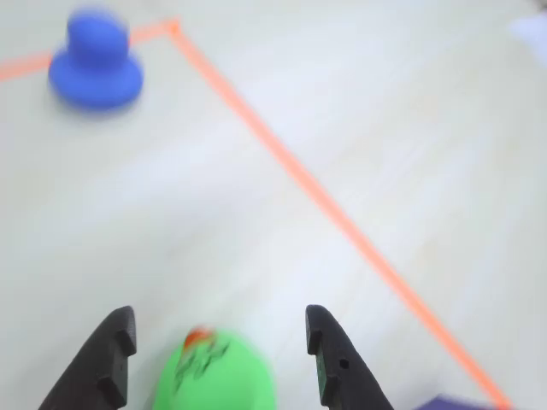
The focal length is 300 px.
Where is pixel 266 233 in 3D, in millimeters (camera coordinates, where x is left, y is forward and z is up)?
(-12, 219, -7)

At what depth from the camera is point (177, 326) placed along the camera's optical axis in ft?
0.560

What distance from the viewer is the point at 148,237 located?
0.196m

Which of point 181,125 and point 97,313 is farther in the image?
point 181,125

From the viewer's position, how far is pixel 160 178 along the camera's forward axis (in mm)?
219

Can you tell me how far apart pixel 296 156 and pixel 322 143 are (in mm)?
31

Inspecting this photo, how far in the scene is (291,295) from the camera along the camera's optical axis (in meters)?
0.199

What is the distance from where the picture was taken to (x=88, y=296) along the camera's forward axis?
16.8 cm

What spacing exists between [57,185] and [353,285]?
8.46 inches

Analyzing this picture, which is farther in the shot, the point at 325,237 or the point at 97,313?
the point at 325,237

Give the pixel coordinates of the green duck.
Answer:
(214, 375)

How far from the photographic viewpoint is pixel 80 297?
6.56 inches

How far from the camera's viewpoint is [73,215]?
0.191m

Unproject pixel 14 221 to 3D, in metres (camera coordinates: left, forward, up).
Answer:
(0.142, 0.180, 0.002)

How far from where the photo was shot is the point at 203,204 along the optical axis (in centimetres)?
21.8

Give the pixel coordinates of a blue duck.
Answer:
(94, 64)

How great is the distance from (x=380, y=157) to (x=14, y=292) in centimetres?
29.1

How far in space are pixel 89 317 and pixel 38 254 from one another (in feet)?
0.163
